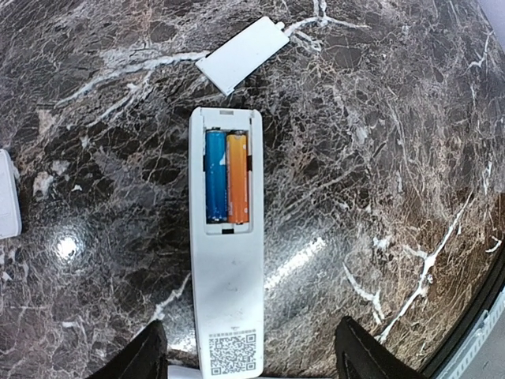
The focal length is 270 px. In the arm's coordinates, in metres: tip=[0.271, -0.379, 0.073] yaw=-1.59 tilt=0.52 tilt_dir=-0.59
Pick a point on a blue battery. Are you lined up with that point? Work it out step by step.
Blue battery: at (216, 189)
Where the gripper would land: (230, 300)
Error right in the image ≈ -0.006 m
Error up in the image ≈ 0.056 m
Image right, in the arm's axes = (cos(yaw), sin(yaw)) = (cos(-1.59), sin(-1.59)) = (-0.019, -1.000)
Image up, in the arm's axes = (-sin(yaw), cos(yaw)) = (1.000, -0.019)
Move = error right × image right + error up × image up = -0.006 × (-0.019, -1.000) + 0.056 × (1.000, -0.019) = (0.056, 0.005) m
New position = tip + move = (0.271, -0.379) + (0.056, 0.005) = (0.327, -0.374) m
Distance to move = √(0.056² + 0.005²) = 0.056 m
Lined up (within 0.02 m)? 0.056 ≥ 0.02, so no
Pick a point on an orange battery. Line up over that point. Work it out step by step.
Orange battery: at (235, 140)
Where the gripper would land: (230, 300)
Error right in the image ≈ 0.003 m
Error up in the image ≈ 0.079 m
Image right, in the arm's axes = (cos(yaw), sin(yaw)) = (cos(-1.59), sin(-1.59)) = (-0.019, -1.000)
Image up, in the arm's axes = (-sin(yaw), cos(yaw)) = (1.000, -0.019)
Move = error right × image right + error up × image up = 0.003 × (-0.019, -1.000) + 0.079 × (1.000, -0.019) = (0.079, -0.005) m
New position = tip + move = (0.271, -0.379) + (0.079, -0.005) = (0.350, -0.384) m
Distance to move = √(0.079² + (-0.005)²) = 0.079 m
Lined up before moving (within 0.02 m)? 0.079 ≥ 0.02, so no
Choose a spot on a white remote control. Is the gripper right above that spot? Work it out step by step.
White remote control: at (9, 204)
Where the gripper would land: (230, 300)
Error right in the image ≈ -0.123 m
Error up in the image ≈ 0.049 m
Image right, in the arm's axes = (cos(yaw), sin(yaw)) = (cos(-1.59), sin(-1.59)) = (-0.019, -1.000)
Image up, in the arm's axes = (-sin(yaw), cos(yaw)) = (1.000, -0.019)
Move = error right × image right + error up × image up = -0.123 × (-0.019, -1.000) + 0.049 × (1.000, -0.019) = (0.051, 0.122) m
New position = tip + move = (0.271, -0.379) + (0.051, 0.122) = (0.322, -0.257) m
Distance to move = √(0.051² + 0.122²) = 0.132 m
Lined up (within 0.02 m)? 0.132 ≥ 0.02, so no
